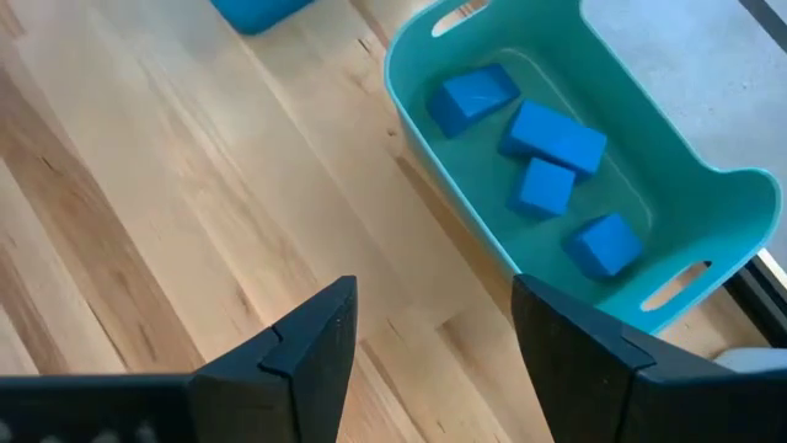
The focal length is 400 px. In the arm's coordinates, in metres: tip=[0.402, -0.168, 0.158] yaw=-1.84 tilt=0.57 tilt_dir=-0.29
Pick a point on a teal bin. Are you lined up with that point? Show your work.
Teal bin: at (689, 234)
Where the gripper would land: (413, 300)
Offset right in the image ≈ 0.173 m
Offset up in the image ≈ 0.041 m
Image right, in the arm's axes = (cos(yaw), sin(yaw)) = (cos(-1.84), sin(-1.84)) = (-0.266, -0.964)
Image up, in the arm's axes = (-sin(yaw), cos(yaw)) = (0.964, -0.266)
Move = offset right · image right + offset up · image up = 0.173 · (-0.266, -0.964) + 0.041 · (0.964, -0.266) = (-0.006, -0.178) m
New position = tip + move = (0.402, -0.168) + (-0.006, -0.178) = (0.396, -0.346) m
Length of the move = √((-0.006)² + (-0.178)²) = 0.178 m
Lined up (within 0.02 m)? 0.178 ≥ 0.02, so no
